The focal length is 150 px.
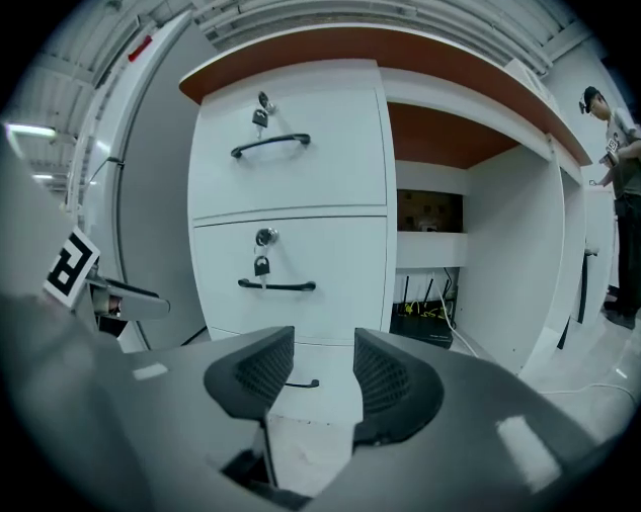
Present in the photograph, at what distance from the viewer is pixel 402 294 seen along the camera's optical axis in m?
0.663

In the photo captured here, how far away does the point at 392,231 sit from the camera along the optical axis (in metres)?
0.174

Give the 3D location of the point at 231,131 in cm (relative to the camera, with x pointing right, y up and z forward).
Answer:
(-13.9, 19.2, 17.6)

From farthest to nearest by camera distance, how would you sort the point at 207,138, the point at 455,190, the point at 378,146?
the point at 455,190, the point at 207,138, the point at 378,146

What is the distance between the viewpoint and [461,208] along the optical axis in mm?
543

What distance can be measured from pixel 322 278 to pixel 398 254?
0.479 m

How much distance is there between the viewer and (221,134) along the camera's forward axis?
179 millimetres

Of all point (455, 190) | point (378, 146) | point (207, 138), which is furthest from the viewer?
point (455, 190)

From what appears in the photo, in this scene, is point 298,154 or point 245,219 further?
point 245,219

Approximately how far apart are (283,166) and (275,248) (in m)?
0.108

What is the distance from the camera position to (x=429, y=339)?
45.3 centimetres

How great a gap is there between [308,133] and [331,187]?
0.270 feet

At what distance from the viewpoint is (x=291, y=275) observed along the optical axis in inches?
7.94

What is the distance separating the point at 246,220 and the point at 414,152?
0.576 metres

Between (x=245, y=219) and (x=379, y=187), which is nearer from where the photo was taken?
(x=379, y=187)

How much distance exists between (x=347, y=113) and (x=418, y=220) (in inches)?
26.38

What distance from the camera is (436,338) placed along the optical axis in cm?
44.6

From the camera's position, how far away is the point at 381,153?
159 mm

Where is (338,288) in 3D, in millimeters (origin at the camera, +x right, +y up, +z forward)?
(24, -43, 196)

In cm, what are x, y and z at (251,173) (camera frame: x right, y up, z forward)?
(-9.5, 11.2, 18.4)

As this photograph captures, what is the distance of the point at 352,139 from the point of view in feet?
0.524

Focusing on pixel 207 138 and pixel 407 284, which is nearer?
pixel 207 138

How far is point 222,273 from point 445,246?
74.3 centimetres
